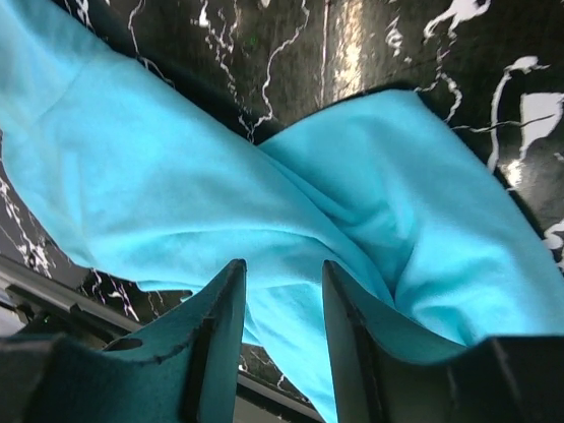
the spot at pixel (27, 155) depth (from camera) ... 0.322 meters
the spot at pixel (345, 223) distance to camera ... 0.201 meters
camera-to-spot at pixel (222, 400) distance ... 0.097 meters
